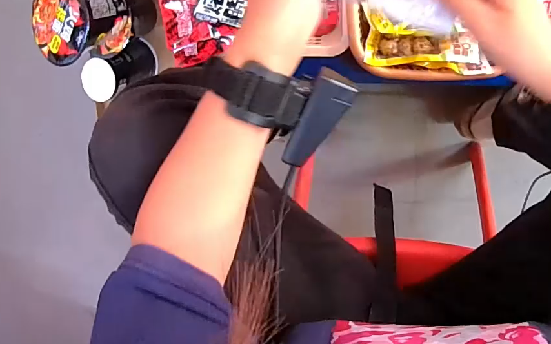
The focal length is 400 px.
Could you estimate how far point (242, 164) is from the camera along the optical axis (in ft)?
0.87

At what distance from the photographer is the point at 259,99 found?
240 millimetres

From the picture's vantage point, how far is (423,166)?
2.615ft

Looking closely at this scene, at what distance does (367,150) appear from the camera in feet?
2.61

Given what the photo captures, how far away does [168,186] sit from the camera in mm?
260

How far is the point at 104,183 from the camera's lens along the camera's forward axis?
30.4 cm

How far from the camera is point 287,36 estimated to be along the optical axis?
235 mm

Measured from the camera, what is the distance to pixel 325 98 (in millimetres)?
264
